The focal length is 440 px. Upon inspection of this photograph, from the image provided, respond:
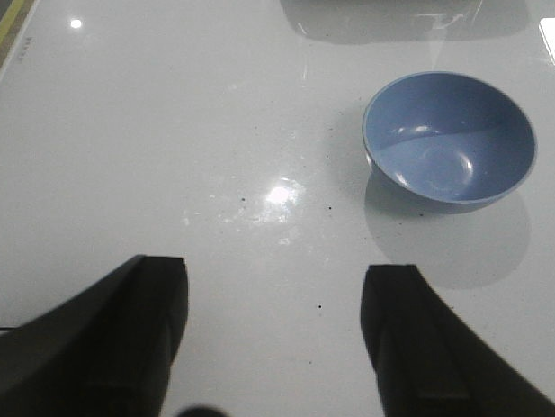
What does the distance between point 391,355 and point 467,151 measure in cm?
35.1

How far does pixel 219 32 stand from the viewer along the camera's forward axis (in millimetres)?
506

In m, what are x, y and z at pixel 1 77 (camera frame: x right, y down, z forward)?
(-0.307, -0.145, 0.491)

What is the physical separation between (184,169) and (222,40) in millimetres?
180

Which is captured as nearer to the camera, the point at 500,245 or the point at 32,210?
the point at 500,245

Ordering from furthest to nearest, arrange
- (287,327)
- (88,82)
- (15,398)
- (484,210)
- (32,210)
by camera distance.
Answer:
(88,82), (32,210), (484,210), (287,327), (15,398)

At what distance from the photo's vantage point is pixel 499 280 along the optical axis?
34.5 cm

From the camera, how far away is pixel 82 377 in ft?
0.256

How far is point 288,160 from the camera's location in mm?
413

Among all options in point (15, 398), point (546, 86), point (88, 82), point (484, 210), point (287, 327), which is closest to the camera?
point (15, 398)

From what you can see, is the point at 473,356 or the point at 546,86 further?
the point at 546,86

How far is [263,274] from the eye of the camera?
14.17 inches

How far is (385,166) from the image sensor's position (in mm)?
398

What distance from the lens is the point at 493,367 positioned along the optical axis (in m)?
0.078

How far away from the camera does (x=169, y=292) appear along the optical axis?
10.0 centimetres

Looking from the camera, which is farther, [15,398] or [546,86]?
[546,86]

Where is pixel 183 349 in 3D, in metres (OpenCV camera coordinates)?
(-0.070, 0.104, 0.336)

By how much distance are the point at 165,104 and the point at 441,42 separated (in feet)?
0.996

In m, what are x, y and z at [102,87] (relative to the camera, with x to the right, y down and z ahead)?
(-0.188, -0.130, 0.474)

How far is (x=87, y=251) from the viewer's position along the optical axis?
379 mm

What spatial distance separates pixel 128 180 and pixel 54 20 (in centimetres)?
27.1

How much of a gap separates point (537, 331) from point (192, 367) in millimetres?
252

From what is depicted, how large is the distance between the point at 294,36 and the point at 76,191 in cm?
28.5
